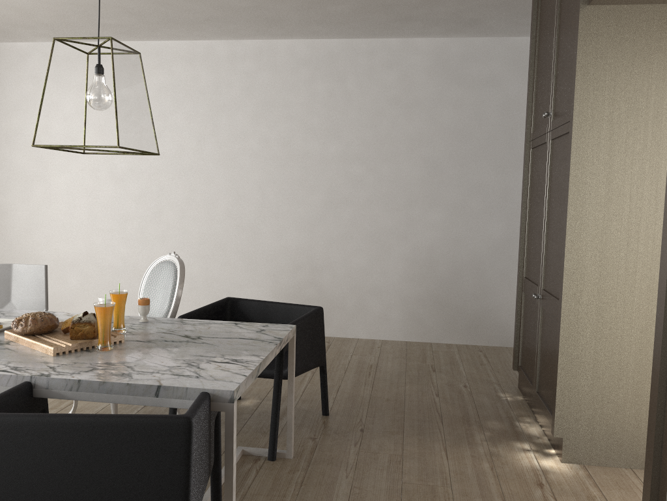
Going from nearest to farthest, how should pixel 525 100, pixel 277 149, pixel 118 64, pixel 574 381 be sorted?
pixel 118 64, pixel 574 381, pixel 525 100, pixel 277 149

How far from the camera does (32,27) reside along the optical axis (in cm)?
442

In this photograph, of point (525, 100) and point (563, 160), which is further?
point (525, 100)

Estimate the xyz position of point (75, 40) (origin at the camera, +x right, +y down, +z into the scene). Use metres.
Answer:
(-2.13, -1.73, 4.77)

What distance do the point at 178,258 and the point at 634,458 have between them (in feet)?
7.50

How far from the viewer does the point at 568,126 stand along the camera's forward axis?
2538mm

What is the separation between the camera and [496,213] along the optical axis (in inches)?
176

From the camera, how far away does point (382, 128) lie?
4.54 metres

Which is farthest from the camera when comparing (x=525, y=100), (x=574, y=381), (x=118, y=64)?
(x=525, y=100)

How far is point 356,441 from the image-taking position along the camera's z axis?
8.84 ft

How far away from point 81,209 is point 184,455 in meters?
4.08

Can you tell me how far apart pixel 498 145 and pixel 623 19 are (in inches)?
82.5

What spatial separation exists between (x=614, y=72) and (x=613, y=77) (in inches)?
0.8

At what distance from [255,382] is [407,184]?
199 cm

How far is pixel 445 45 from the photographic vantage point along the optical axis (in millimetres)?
4425

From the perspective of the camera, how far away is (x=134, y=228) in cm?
489

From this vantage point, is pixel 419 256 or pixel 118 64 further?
pixel 419 256

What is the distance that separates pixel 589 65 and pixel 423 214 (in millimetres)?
2256

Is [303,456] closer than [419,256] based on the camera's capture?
Yes

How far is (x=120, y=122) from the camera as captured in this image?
6.19 feet

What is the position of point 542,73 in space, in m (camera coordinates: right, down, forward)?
(1.14, -0.97, 3.16)

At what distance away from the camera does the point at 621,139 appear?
2.38m

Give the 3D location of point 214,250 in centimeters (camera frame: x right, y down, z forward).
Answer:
(-99, 0, 481)
